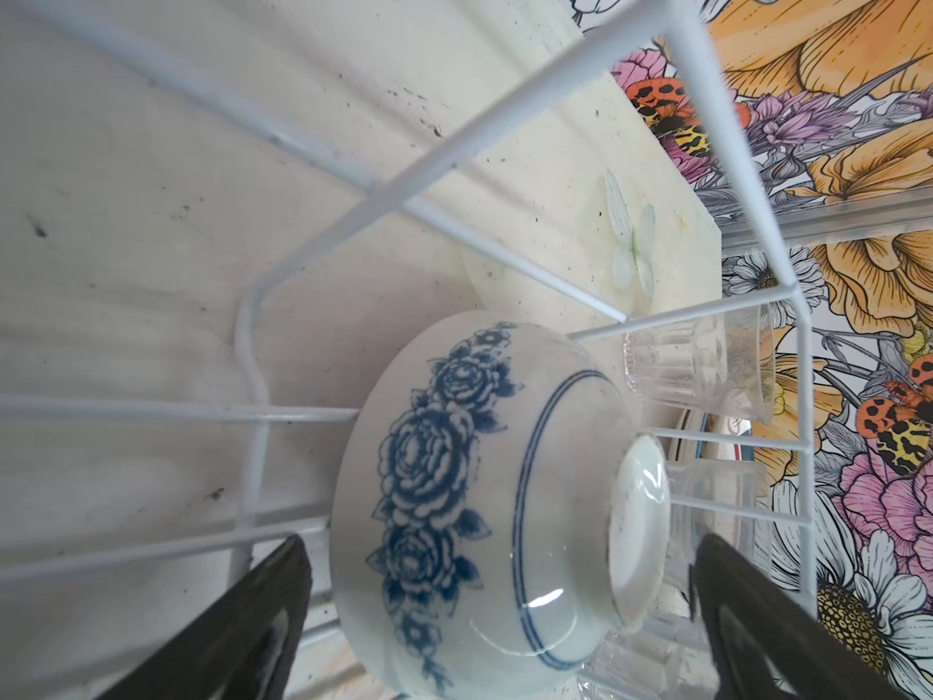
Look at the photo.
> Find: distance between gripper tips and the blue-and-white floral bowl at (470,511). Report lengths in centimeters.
1.8 centimeters
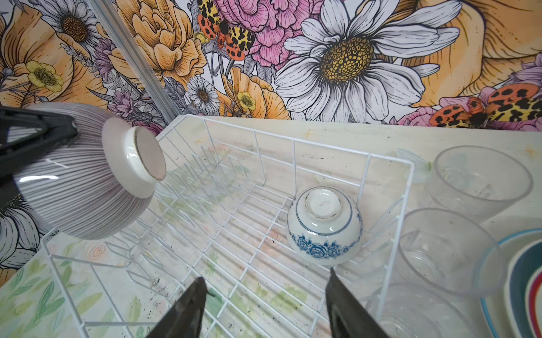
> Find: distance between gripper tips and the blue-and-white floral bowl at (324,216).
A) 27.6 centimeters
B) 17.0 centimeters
B
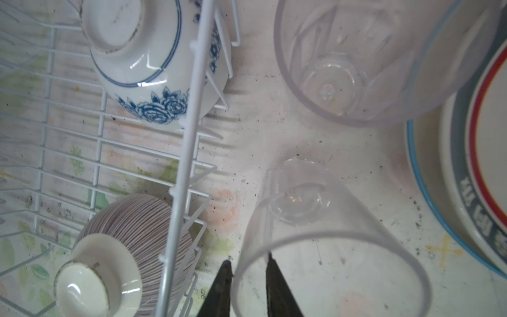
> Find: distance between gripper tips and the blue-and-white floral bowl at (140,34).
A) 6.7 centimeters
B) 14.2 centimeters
B
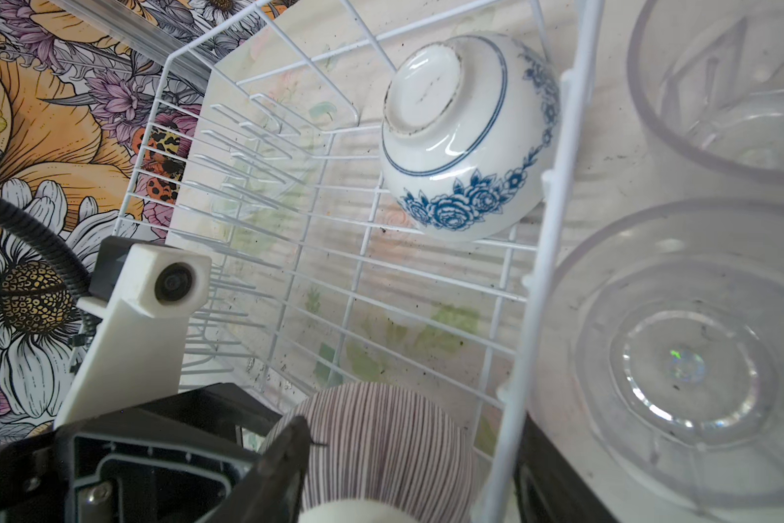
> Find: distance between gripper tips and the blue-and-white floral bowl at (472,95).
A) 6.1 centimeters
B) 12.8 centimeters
B
